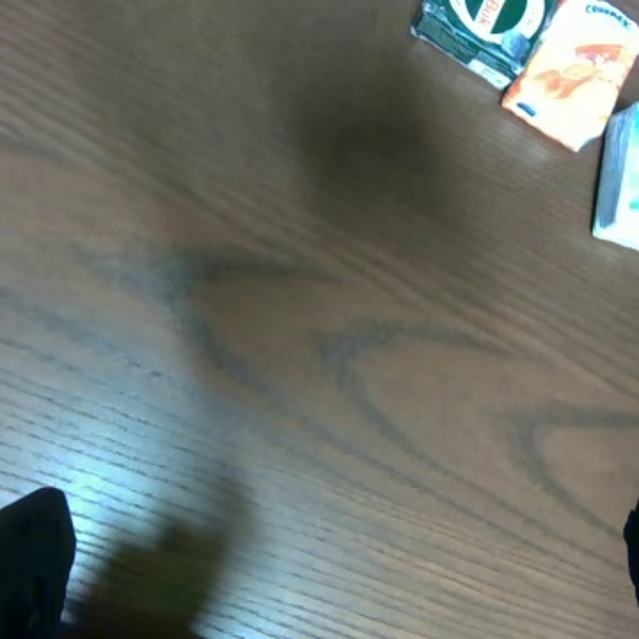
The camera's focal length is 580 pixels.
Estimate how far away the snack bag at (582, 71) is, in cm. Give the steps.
Real size ~ 5.0 cm
Edges: (539, 46), (618, 93)
Size in the image = sqrt((618 - 539)**2 + (93 - 46)**2) = 92 px
Distance from the camera = focal length * real size / size in the image = 580 * 5.0 / 92 = 31.5 cm
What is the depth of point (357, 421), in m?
0.287
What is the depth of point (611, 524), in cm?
32.1
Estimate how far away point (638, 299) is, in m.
0.335
